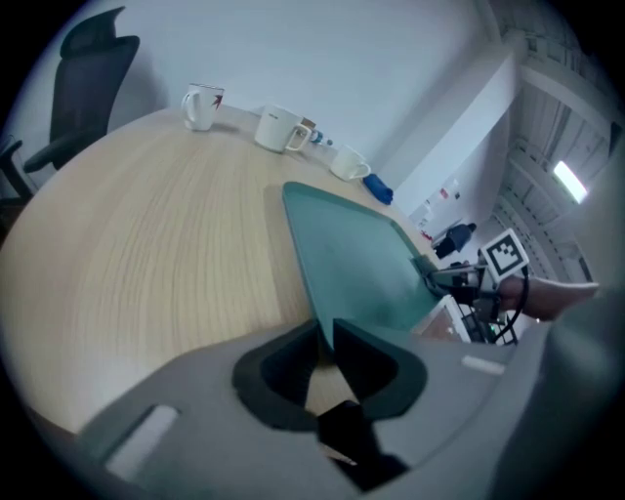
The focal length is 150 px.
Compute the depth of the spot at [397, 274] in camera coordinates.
0.229 m.
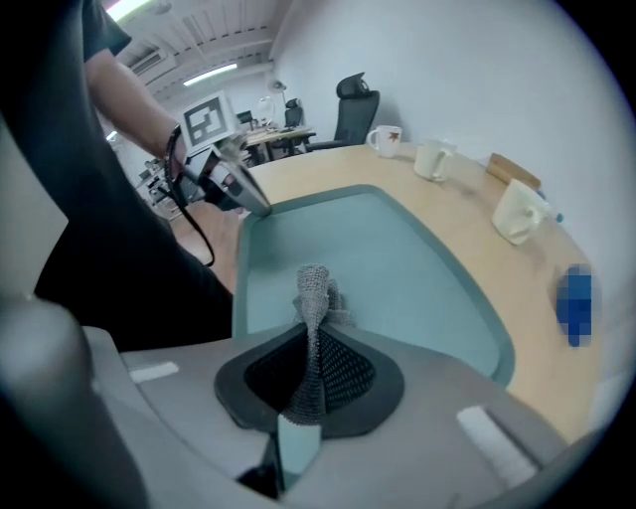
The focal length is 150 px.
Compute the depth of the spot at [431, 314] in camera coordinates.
0.119 m.
